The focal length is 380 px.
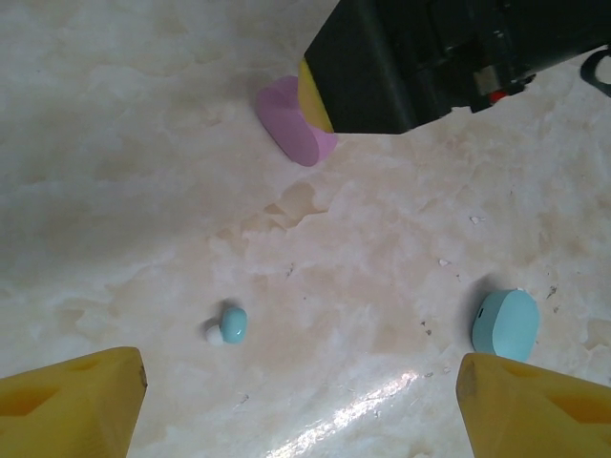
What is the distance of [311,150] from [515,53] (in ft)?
0.408

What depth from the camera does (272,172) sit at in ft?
0.850

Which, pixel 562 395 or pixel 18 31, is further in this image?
pixel 18 31

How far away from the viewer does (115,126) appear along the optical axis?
0.752ft

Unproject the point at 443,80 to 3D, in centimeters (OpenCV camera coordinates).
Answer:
(5.8, -6.1, 15.1)

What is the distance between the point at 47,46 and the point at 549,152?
0.417 meters

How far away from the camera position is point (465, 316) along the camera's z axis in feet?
0.965

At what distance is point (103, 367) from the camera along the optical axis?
3.15 inches

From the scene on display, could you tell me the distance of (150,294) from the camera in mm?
220

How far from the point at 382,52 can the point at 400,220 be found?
6.40 inches

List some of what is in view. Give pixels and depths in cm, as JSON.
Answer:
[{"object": "tiny light blue earbud", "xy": [229, 324], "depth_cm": 22.1}]

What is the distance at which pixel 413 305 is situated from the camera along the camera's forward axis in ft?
0.918

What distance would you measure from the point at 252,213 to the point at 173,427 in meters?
0.136

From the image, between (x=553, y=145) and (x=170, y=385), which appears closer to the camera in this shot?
(x=170, y=385)

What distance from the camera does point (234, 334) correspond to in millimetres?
220

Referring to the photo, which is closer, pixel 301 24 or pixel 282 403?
pixel 282 403

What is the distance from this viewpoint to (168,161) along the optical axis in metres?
0.236

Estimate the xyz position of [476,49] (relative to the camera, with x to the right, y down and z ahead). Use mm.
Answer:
(65, -67, 136)
